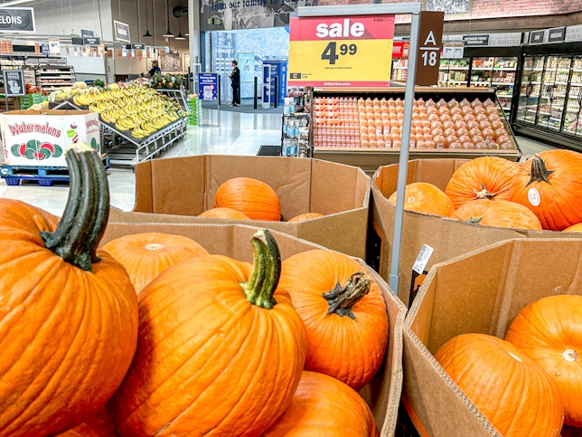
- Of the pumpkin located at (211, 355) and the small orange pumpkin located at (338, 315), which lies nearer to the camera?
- The pumpkin
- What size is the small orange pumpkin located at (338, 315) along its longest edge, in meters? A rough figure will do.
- Approx. 0.26 m
